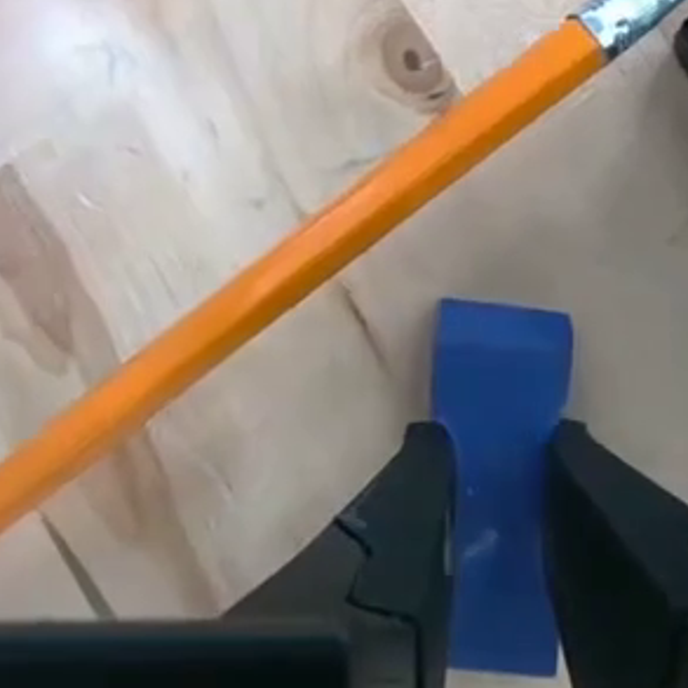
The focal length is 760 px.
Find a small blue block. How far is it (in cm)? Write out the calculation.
Position in the image: (501, 355)
Opposite edges: (487, 670), (504, 307)
Span in the image = sqrt((504 - 487)^2 + (670 - 307)^2) = 363 px
True span: about 5.3 cm
Depth = focal length * true span / span in the image = 760 * 5.3 / 363 = 11.1 cm
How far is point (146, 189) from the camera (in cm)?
11.7
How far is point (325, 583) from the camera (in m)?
0.063
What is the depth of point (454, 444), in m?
0.105
